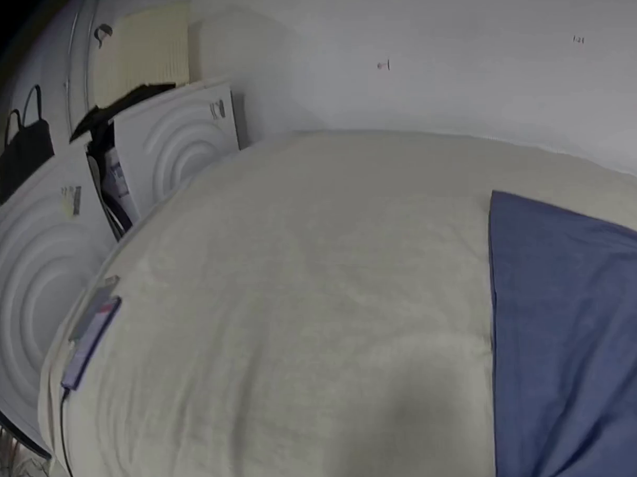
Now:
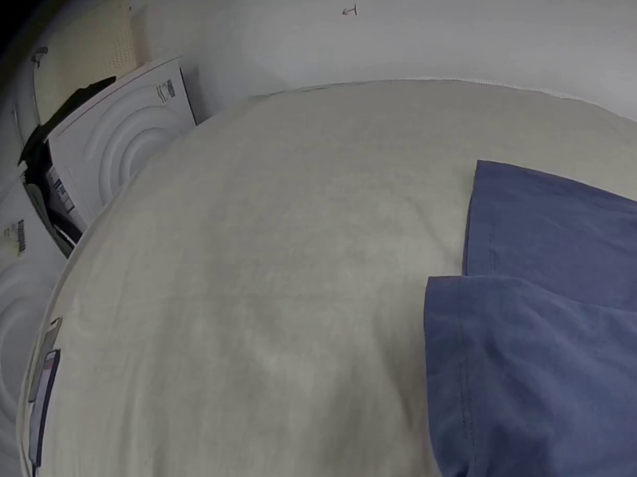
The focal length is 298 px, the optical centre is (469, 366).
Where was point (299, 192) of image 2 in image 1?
[363, 193]
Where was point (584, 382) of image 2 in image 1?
[546, 306]
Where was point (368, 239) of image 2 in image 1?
[419, 226]
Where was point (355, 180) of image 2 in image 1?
[405, 192]
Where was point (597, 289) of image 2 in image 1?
[559, 267]
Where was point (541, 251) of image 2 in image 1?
[526, 244]
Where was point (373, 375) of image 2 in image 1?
[424, 287]
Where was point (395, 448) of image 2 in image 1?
[436, 320]
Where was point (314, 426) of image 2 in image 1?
[386, 307]
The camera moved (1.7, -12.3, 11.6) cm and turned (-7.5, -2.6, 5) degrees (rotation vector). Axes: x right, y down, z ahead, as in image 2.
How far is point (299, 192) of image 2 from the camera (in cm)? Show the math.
In image 1: (363, 193)
Lens distortion: too large to triangulate
Depth ≈ 28.1 cm
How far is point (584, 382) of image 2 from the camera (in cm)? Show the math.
In image 1: (546, 306)
Lens distortion: small
With the camera's turn undone = (546, 306) rotated by (7.5, 2.6, -5) degrees = (556, 255)
Parallax in y = 255 - 382 = -127 px
Pixels from centre = 255 - 366 = -111 px
Depth = (focal length * move down - pixels from centre * move ahead) / parallax = (298 * (-12.3) - (-111) * 11.6) / (-127) = (-3665.4 - (-1287.6)) / (-127) = -2377.8 / (-127) = 18.7 cm
